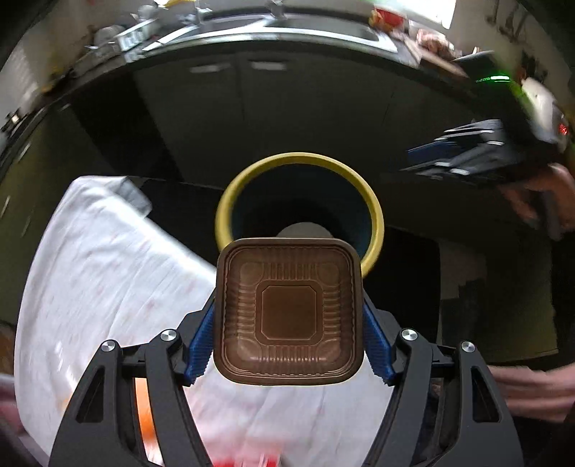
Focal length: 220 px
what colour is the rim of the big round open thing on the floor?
yellow
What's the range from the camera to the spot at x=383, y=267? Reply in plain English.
The depth is 881 mm.
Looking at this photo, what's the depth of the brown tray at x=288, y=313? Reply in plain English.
Close to 88 mm.
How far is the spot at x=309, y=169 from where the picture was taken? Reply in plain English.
I'd estimate 335 mm.
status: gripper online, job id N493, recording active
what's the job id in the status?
the job id is N493.
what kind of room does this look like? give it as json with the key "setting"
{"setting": "kitchen"}
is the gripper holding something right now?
yes, it is
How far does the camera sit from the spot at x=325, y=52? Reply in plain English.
Around 348 mm.
